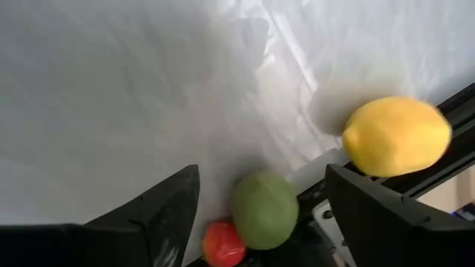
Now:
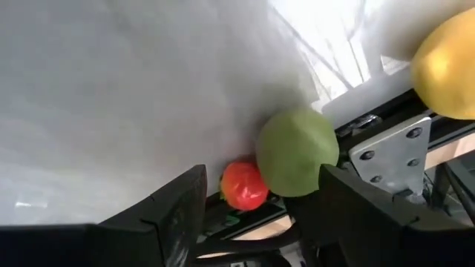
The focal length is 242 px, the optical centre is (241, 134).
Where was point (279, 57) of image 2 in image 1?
[246, 132]
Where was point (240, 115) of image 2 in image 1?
[219, 177]
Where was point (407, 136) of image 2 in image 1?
hidden
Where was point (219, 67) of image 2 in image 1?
[203, 138]
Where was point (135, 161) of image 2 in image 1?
hidden
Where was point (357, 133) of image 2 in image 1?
[317, 196]
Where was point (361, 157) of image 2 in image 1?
[322, 216]
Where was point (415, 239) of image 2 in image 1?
on the gripper
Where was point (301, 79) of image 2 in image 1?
[265, 149]
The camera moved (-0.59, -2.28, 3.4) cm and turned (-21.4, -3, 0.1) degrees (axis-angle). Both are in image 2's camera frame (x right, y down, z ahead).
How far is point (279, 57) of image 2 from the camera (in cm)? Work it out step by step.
In image 1: (246, 132)
Lens distortion: small
Without the rotation = (246, 132) rotated by (21.4, 3, -0.1) degrees = (260, 37)
Shift in y = 37 - 57 = -20 px
Pixels from centre = 37 - 134 = -97 px
Depth = (focal length * move down - pixels from centre * move ahead) / shift = (242 * (-2.28) - (-97) * 3.4) / (-20) = (-551.76 - (-329.8)) / (-20) = -221.96 / (-20) = 11.1 cm
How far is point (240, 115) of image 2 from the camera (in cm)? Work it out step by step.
In image 1: (219, 177)
Lens distortion: small
Without the rotation = (219, 177) rotated by (21.4, 3, -0.1) degrees = (232, 86)
Shift in y = 86 - 115 = -29 px
Pixels from centre = 86 - 134 = -48 px
Depth = (focal length * move down - pixels from centre * move ahead) / shift = (242 * (-2.28) - (-48) * 3.4) / (-29) = (-551.76 - (-163.2)) / (-29) = -388.56 / (-29) = 13.4 cm
